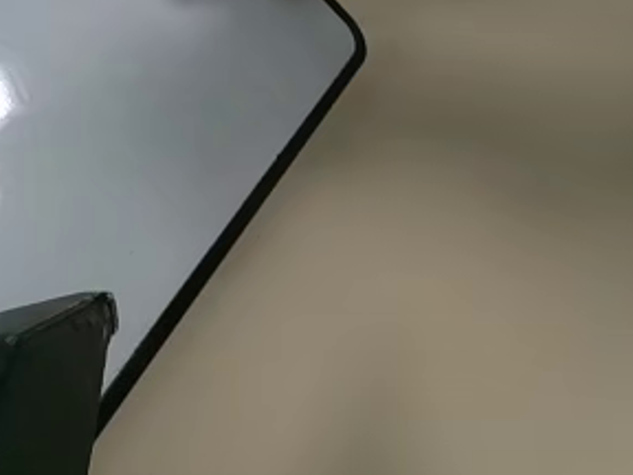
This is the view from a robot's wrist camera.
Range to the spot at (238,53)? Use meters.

Around 0.257 meters.

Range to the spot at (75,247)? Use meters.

Around 0.201 meters.

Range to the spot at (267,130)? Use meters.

Around 0.252 meters.

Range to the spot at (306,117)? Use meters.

Around 0.264 meters.

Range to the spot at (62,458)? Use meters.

Around 0.086 meters.

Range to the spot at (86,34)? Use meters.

Around 0.227 meters.

